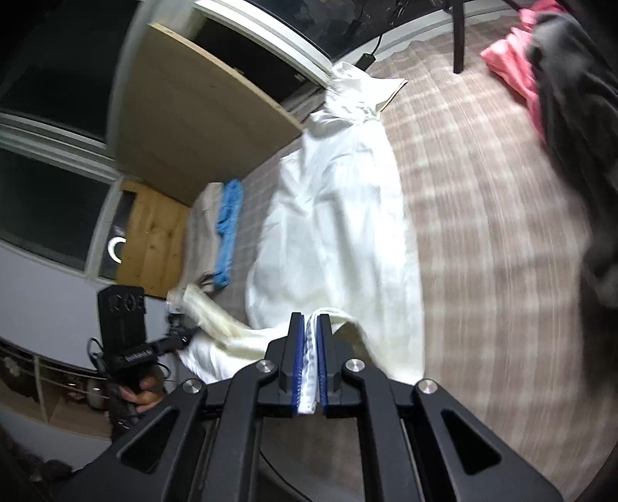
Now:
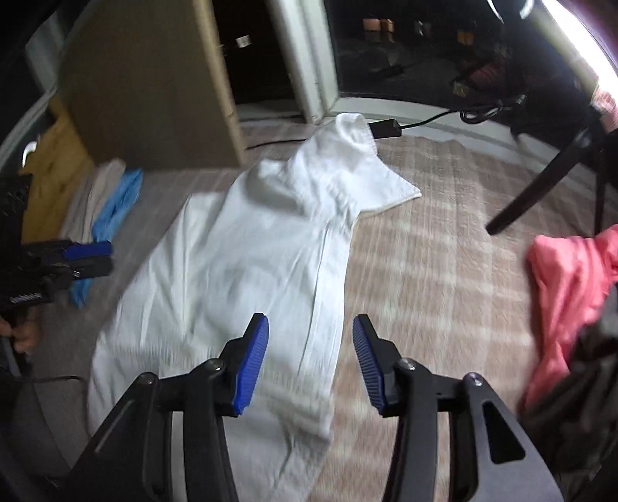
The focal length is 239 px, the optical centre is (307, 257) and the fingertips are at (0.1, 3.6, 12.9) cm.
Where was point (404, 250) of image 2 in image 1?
[411, 109]
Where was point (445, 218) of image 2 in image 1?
[426, 82]
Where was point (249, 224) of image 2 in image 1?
[324, 147]
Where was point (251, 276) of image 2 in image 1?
[337, 163]
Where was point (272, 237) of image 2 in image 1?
[339, 143]
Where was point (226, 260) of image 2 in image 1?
[321, 168]
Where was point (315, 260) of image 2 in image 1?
[366, 138]
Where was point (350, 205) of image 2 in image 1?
[369, 105]
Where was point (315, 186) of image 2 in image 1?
[346, 108]
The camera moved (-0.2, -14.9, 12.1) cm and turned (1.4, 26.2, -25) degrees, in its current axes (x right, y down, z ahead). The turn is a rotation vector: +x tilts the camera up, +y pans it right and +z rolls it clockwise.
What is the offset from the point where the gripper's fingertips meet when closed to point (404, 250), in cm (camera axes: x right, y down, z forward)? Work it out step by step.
In image 1: (411, 109)
Lens distortion: too large to triangulate
Estimated depth ≈ 21.8 cm
Right of the camera ≈ 9.4 cm
Down from the camera ≈ -0.7 cm
From the fingertips = (right, down, depth) − fingertips = (9.4, -0.7, 21.8) − (0.1, 3.6, 12.9) = (9.3, -4.3, 8.9) cm
Would closing now pinch that exact spot? no
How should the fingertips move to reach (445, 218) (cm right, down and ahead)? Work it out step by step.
In image 1: (426, 82)
Lens distortion: too large to triangulate
Estimated depth ≈ 22.4 cm
Right of the camera ≈ 14.8 cm
Down from the camera ≈ -4.2 cm
From the fingertips = (right, down, depth) − fingertips = (14.8, -4.2, 22.4) − (0.1, 3.6, 12.9) = (14.7, -7.8, 9.5) cm
Would closing now pinch that exact spot? no
